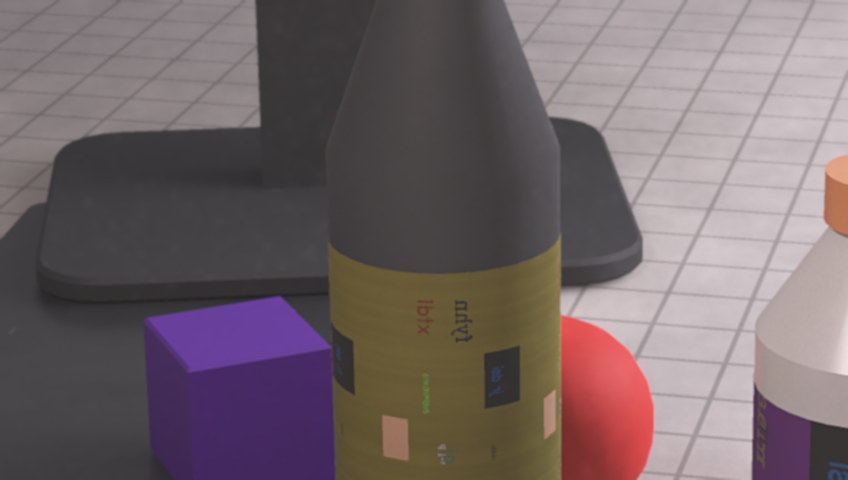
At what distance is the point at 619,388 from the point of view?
81.4cm

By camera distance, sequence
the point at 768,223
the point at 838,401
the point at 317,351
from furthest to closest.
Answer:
the point at 768,223, the point at 317,351, the point at 838,401

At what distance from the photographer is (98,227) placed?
105.8cm

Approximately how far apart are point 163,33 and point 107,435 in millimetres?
464

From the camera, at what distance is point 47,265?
3.353 ft

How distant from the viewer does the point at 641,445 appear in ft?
2.692

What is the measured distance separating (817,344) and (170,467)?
247 millimetres

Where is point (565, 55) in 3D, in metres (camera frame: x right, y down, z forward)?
(0.064, -0.083, 1.296)

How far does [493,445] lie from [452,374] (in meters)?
0.023

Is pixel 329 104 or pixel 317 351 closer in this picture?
pixel 317 351

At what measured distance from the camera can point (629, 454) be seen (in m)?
0.816

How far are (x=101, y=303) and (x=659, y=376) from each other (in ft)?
0.668

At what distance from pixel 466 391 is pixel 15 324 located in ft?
1.024

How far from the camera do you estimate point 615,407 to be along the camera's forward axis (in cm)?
81.1

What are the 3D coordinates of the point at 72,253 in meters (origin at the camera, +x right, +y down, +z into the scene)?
(-0.127, 0.005, 1.033)

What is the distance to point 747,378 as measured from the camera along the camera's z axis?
94.4 centimetres

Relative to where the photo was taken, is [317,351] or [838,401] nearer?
[838,401]

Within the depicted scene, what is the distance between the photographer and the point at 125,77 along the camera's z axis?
127.7 cm

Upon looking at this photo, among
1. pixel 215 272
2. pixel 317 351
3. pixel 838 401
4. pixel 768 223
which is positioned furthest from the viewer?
pixel 768 223

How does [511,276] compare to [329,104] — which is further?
[329,104]

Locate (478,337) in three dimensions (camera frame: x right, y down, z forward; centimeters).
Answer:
(1.4, 2.4, 72.0)

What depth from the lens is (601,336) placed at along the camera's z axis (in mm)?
827

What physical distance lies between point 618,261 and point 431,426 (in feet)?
0.998
